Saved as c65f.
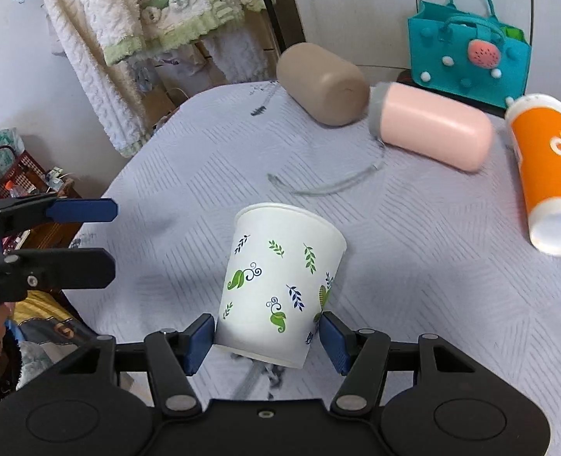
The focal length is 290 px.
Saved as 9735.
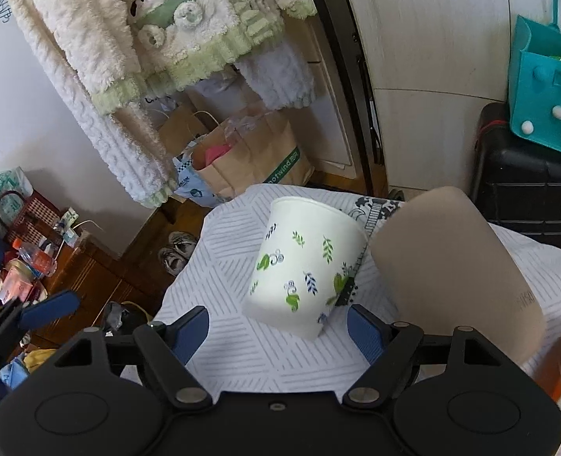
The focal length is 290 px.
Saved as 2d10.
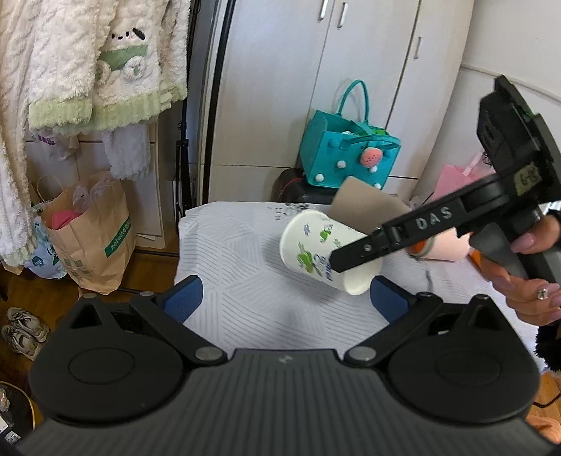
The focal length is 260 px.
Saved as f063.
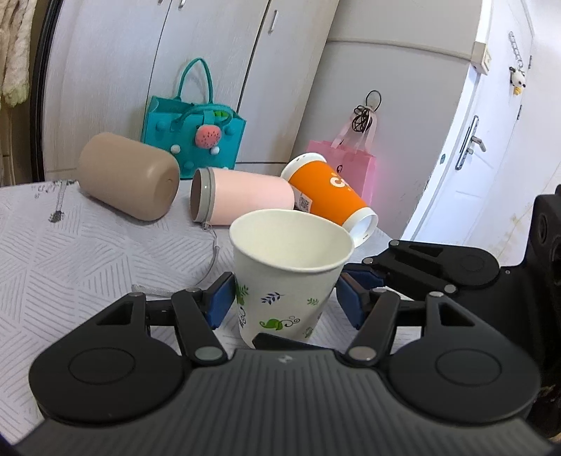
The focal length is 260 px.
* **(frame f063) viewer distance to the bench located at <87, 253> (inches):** 7
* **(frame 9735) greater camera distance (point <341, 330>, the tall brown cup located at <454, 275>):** point <341, 330>
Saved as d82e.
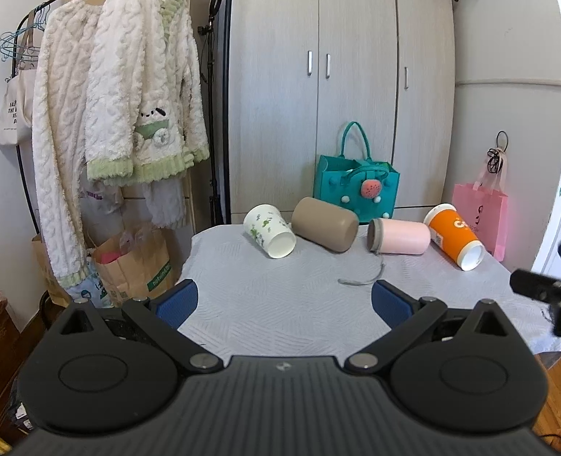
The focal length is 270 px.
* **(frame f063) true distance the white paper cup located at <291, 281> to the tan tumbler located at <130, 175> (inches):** 8
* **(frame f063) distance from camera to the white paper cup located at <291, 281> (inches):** 4
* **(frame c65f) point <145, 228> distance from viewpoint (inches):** 11
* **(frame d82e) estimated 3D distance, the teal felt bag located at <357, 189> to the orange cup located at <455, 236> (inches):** 19
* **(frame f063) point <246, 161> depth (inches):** 43
